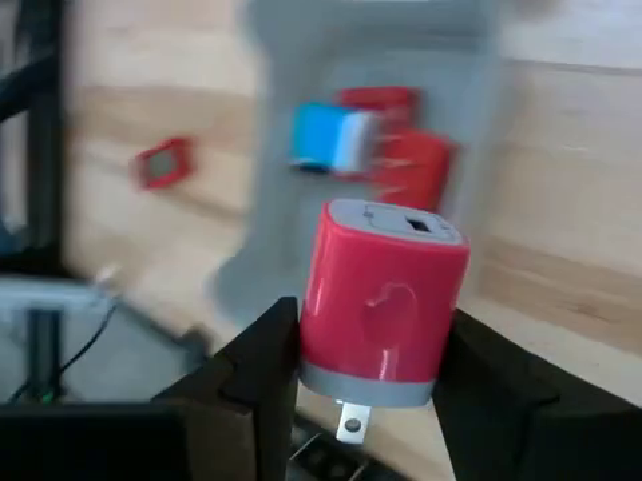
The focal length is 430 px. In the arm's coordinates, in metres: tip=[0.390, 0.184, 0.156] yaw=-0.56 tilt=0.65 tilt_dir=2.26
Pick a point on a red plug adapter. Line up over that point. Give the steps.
Red plug adapter: pixel (391, 258)
Where the gripper would land: (513, 236)
Gap right in the picture: about 0.018 m, after correcting for the viewing angle (in raw pixels, the point is left of the landing spot)
Gap up in the picture: about 0.021 m, after correcting for the viewing angle (in raw pixels, the point is below the landing spot)
Picture right, in the arm's axes = (cos(yaw), sin(yaw)) = (cos(-0.56), sin(-0.56)) = (0.847, -0.531)
Picture up, in the arm's axes = (-sin(yaw), cos(yaw)) = (0.531, 0.847)
Move = gap right * picture right + gap up * picture up = 0.018 * (0.847, -0.531) + 0.021 * (0.531, 0.847) = (0.026, 0.008) m
New position = tip + move = (0.390, 0.184) + (0.026, 0.008) = (0.416, 0.192) m
Distance to move = sqrt(0.026^2 + 0.008^2) = 0.027 m
Lined up before moving (within 0.02 m)? 0.027 >= 0.02, so no
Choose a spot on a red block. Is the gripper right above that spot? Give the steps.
Red block: pixel (411, 169)
Where the gripper would land: (513, 236)
Gap right in the picture: about -0.037 m
Gap up in the picture: about 0.037 m
Picture right, in the arm's axes = (cos(yaw), sin(yaw)) = (cos(-0.56), sin(-0.56)) = (0.847, -0.531)
Picture up, in the arm's axes = (-sin(yaw), cos(yaw)) = (0.531, 0.847)
Move = gap right * picture right + gap up * picture up = -0.037 * (0.847, -0.531) + 0.037 * (0.531, 0.847) = (-0.012, 0.051) m
New position = tip + move = (0.390, 0.184) + (-0.012, 0.051) = (0.378, 0.235) m
Distance to move = sqrt((-0.012)^2 + 0.051^2) = 0.052 m
Lined up (within 0.02 m)? 0.052 >= 0.02, so no
